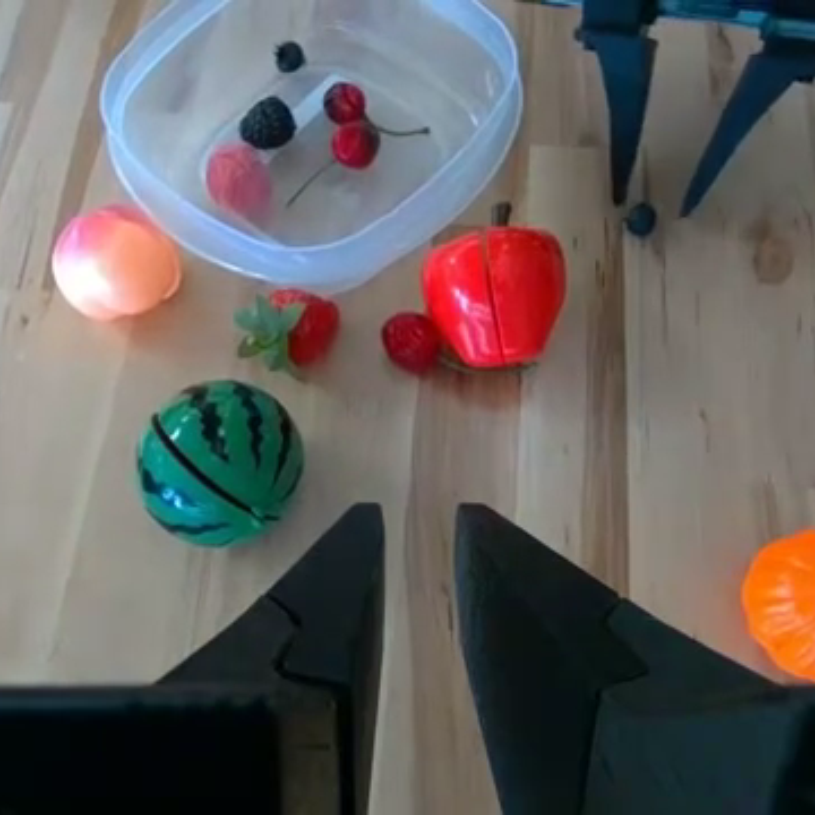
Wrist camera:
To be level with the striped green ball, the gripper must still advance 5.3 in.
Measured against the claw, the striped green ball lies left.
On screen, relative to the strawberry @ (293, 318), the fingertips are lower.
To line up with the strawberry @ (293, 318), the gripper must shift left.
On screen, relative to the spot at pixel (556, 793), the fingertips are higher.
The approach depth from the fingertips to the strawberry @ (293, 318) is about 8.0 in.
